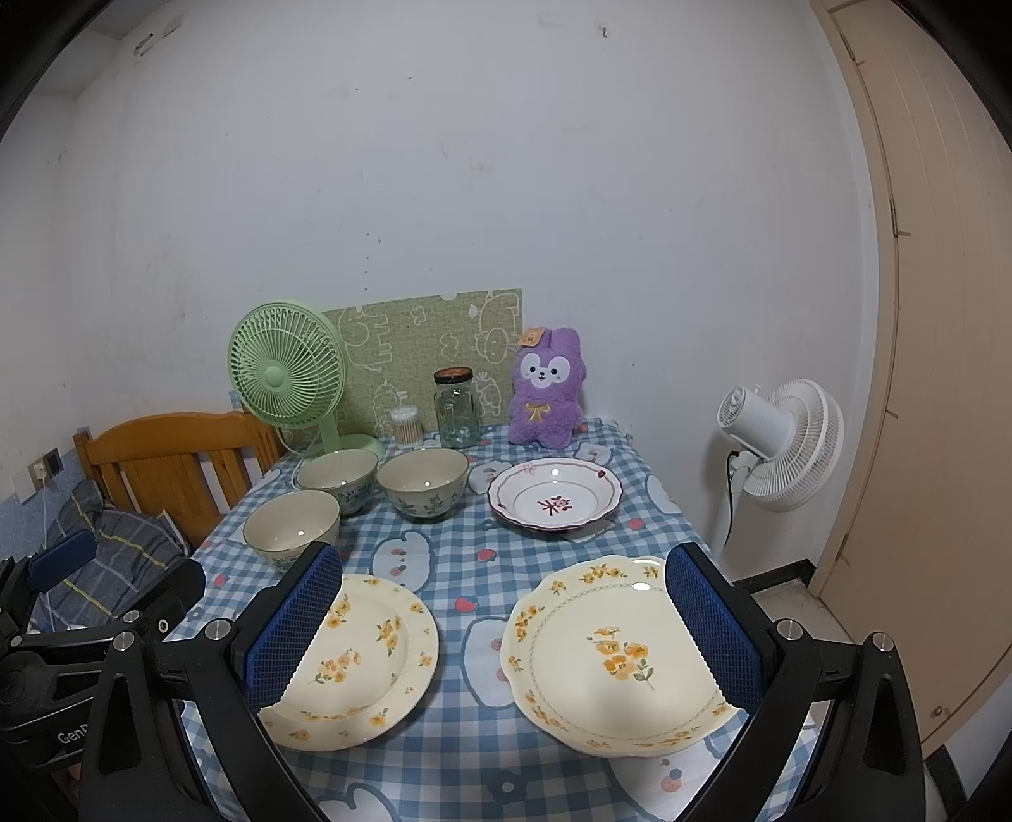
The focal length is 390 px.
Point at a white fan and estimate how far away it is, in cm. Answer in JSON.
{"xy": [789, 432], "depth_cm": 62.3}
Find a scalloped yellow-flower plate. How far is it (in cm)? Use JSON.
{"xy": [602, 663], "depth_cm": 28.2}
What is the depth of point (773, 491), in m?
0.62
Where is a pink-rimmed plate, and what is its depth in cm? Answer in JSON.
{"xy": [556, 492], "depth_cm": 54.8}
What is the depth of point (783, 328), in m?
0.76
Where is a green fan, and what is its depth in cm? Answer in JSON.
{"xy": [286, 363], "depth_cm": 51.7}
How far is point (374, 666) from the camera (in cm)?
28.8
